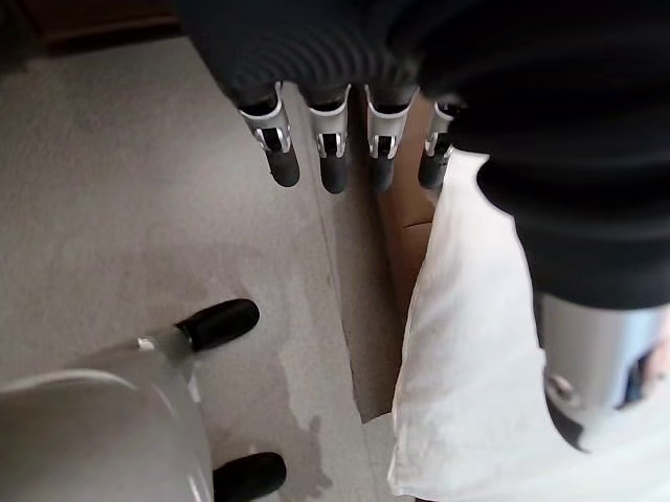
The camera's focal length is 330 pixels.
Which one's nearer, the surface at 372,130 or the surface at 499,332? Answer: surface at 372,130
Compute the depth of the surface at 443,108 in camera coordinates. [inches] Just the number. Answer: 4.7
Along the viewing direction, how far away is the surface at 641,373? [inches] Just the number. Answer: 3.1
Which sits further from the lens, the surface at 585,287 or the surface at 67,185? Answer: surface at 67,185
How far away does the surface at 640,373 sit from the point where this was shot? [inches] Just the number. Answer: 3.1
How far from the surface at 640,373 is the surface at 443,108? [inches] Just the number. Answer: 3.9
